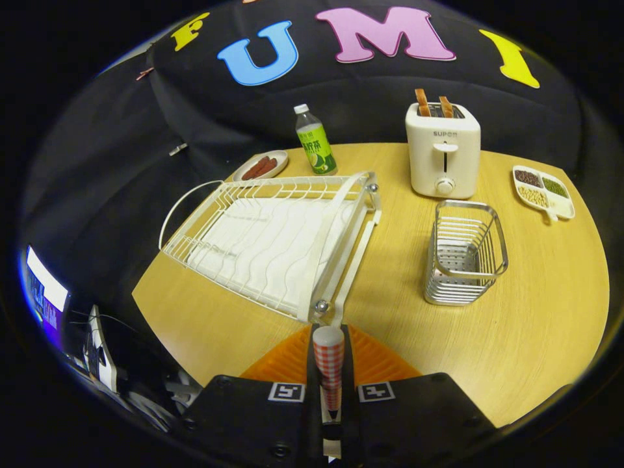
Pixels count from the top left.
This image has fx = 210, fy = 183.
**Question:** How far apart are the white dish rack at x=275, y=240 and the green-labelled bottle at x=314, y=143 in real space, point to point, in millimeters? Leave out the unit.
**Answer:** 250

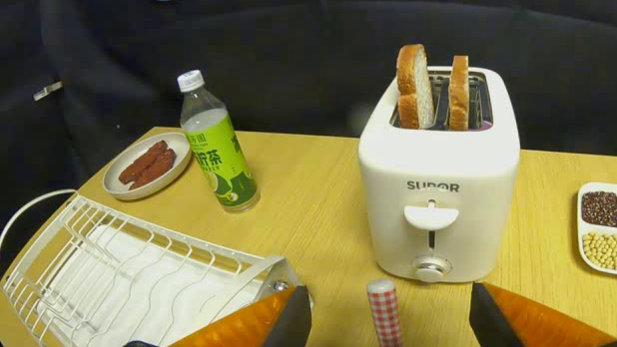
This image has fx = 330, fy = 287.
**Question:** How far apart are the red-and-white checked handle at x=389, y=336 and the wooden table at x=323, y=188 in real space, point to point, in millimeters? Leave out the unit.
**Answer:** 326

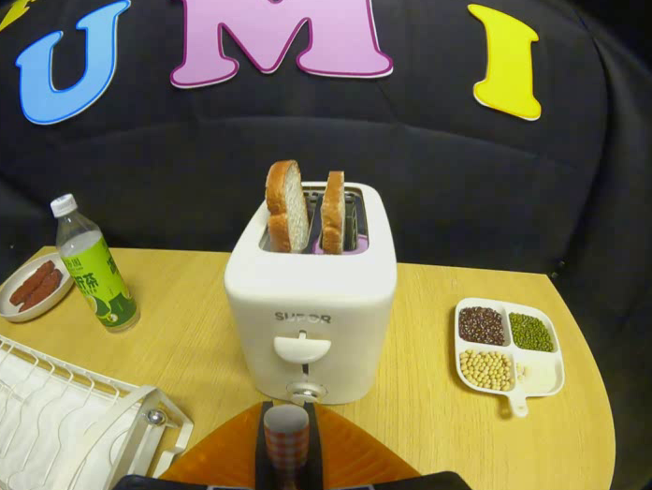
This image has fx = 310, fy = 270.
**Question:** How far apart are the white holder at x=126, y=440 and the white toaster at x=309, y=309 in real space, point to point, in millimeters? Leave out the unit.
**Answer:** 174

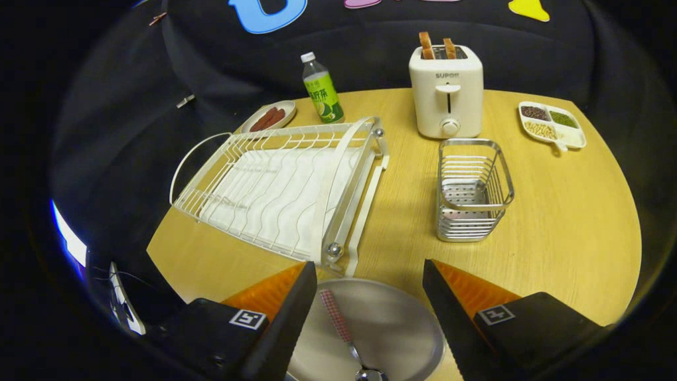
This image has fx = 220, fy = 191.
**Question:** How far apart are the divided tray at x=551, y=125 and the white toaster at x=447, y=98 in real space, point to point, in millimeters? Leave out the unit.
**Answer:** 251

